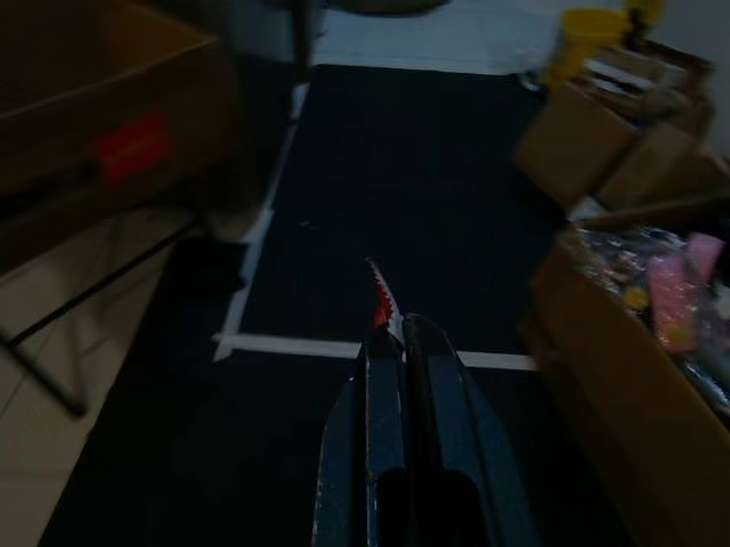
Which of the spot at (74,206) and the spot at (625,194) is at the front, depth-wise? the spot at (74,206)
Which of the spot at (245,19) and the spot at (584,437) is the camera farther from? the spot at (245,19)
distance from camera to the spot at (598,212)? approx. 1068 mm
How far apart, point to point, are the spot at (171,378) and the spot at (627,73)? approx. 1166 mm
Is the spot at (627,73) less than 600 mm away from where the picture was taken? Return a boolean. false
